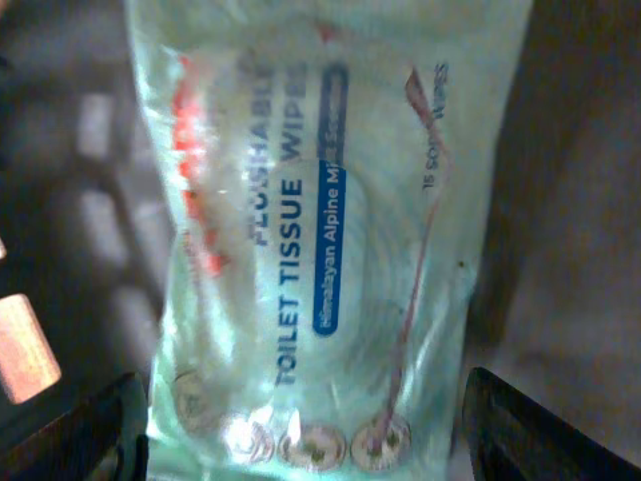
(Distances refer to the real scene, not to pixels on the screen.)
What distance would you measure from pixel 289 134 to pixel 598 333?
0.280ft

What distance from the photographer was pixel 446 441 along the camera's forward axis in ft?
0.335

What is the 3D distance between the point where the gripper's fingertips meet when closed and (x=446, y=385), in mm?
32

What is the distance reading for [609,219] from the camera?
98mm

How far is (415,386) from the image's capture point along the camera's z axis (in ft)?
0.302

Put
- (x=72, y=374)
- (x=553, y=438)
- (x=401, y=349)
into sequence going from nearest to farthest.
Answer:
(x=553, y=438) < (x=401, y=349) < (x=72, y=374)

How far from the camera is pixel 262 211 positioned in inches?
3.23

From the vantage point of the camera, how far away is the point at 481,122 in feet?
0.275

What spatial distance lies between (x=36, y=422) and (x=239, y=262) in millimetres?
67

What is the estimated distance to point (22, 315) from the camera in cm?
10.4

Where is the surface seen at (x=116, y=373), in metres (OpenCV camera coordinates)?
(-0.057, 0.038, 0.120)

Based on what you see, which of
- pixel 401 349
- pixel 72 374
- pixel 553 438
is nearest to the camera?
pixel 553 438

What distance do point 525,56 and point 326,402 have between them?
86 millimetres

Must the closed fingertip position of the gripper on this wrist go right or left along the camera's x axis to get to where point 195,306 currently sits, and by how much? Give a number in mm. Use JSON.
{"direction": "left", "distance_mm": 22}

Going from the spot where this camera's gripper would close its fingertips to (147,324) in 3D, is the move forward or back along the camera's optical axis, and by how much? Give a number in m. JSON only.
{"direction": "forward", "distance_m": 0.026}

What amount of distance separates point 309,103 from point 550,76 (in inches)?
2.20

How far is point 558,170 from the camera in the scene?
0.099 m

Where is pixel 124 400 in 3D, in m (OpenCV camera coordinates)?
(-0.039, 0.031, 0.084)

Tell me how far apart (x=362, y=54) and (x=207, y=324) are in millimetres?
60

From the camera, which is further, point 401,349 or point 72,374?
point 72,374

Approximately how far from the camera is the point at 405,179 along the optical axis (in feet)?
0.270

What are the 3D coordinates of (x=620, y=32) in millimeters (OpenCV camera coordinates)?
(63, -43, 92)

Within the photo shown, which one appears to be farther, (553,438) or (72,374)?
(72,374)

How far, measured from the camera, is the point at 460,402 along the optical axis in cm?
10.8

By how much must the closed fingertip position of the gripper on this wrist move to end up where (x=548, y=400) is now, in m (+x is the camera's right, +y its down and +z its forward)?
(0.060, 0.005, 0.013)

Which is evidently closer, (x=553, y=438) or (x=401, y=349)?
(x=553, y=438)

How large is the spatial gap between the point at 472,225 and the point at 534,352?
1.61 inches
